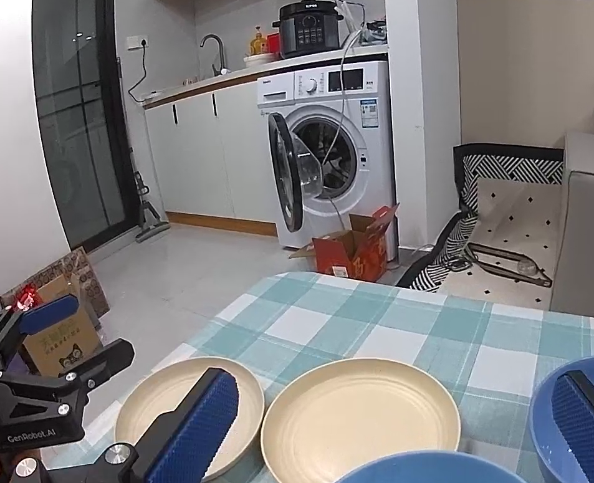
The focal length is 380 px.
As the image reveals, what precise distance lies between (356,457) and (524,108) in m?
1.688

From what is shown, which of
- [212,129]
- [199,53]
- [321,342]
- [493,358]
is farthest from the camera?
[199,53]

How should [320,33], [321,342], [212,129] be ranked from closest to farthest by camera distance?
[321,342], [320,33], [212,129]

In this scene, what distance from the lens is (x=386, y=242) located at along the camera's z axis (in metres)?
1.517

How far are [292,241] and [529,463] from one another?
1.615 m

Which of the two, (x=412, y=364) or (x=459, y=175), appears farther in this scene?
(x=459, y=175)

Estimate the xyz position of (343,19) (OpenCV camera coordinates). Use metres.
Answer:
(0.156, -1.036, 1.565)

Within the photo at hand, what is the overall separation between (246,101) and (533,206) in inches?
58.90

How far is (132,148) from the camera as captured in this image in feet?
7.841

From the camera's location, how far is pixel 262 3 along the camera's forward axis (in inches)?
83.52

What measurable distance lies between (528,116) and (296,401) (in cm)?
165.6

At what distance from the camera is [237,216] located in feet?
7.212

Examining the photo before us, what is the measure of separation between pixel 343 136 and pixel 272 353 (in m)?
1.120

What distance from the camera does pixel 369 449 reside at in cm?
33.2

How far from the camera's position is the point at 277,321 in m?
0.574

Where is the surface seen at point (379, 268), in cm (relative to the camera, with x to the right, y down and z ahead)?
(32.8, 10.6, 148.7)

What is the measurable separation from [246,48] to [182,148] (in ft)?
2.577

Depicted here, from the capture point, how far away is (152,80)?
239.4 cm

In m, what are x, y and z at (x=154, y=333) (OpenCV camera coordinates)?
(-0.590, 0.348, 1.436)

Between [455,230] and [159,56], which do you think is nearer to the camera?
[455,230]

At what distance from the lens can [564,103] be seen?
1.307 m

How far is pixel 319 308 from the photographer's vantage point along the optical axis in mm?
581
